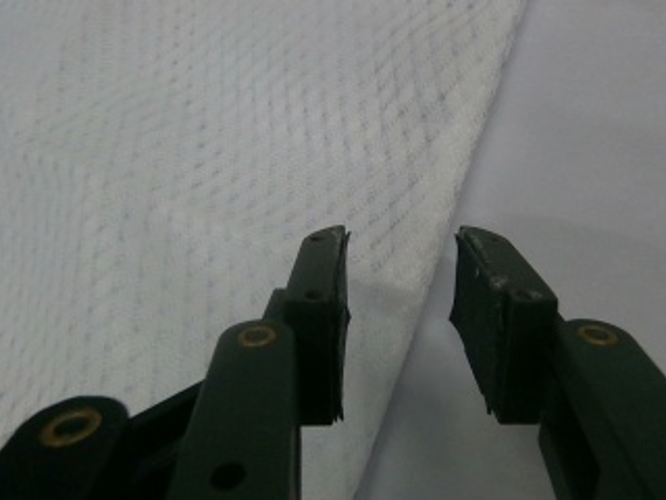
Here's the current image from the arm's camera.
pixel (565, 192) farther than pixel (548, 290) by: 4.2 cm
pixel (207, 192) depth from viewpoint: 14.9 cm
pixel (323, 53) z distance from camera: 14.7 cm
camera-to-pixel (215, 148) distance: 15.3 cm
